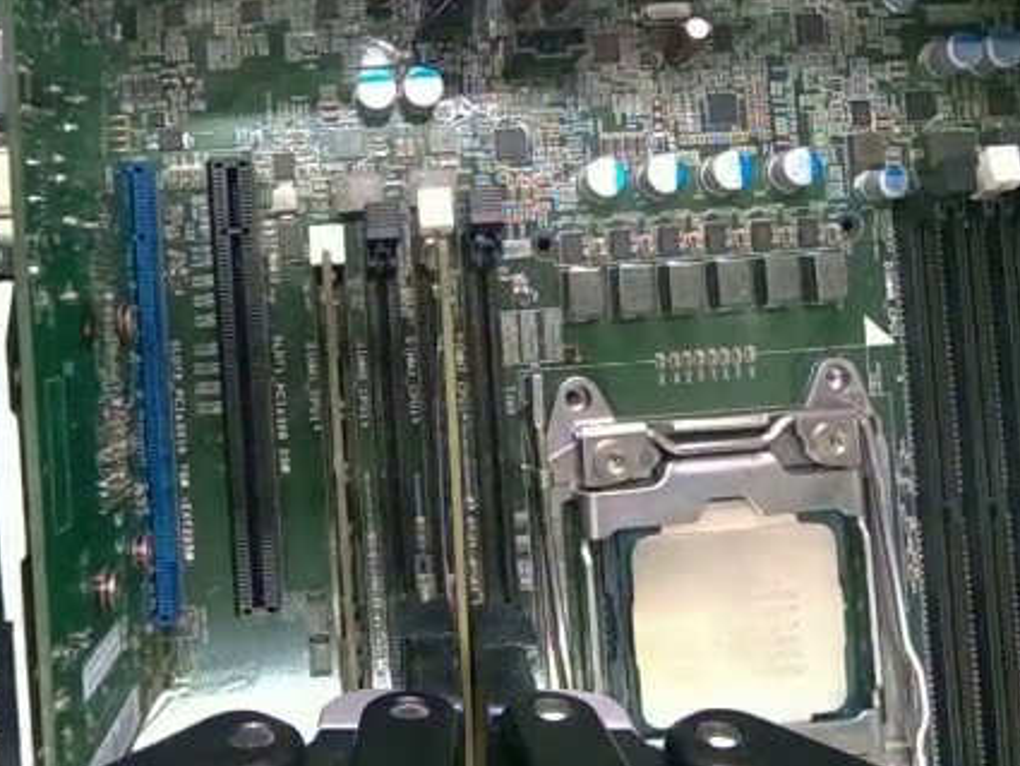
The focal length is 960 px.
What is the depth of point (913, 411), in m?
0.203
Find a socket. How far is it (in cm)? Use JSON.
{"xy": [730, 577], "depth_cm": 19.2}
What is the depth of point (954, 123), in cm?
20.6
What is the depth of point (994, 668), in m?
0.199
